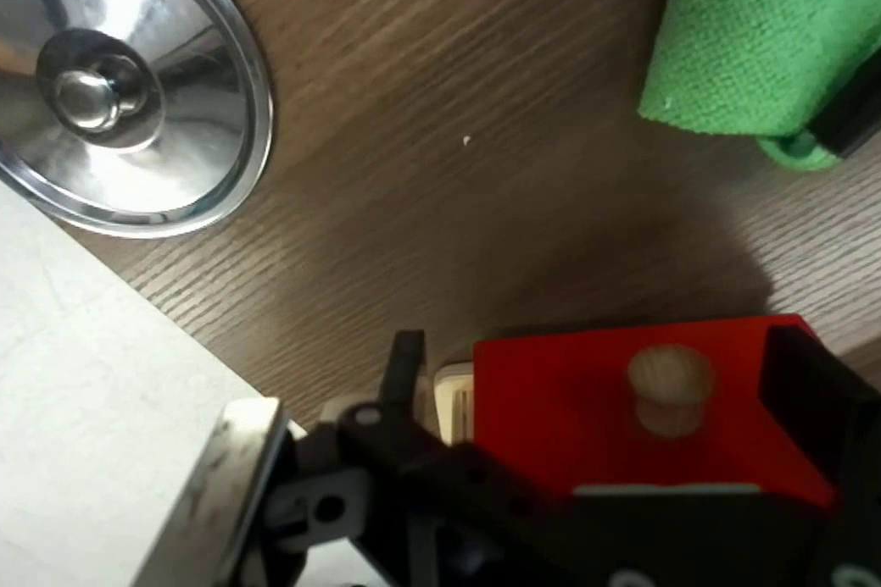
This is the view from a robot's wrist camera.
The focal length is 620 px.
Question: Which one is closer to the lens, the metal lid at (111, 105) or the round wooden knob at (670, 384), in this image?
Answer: The round wooden knob

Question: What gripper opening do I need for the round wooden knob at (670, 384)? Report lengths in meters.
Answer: About 0.022 m

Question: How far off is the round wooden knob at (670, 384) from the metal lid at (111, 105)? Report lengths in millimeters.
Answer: About 181 mm

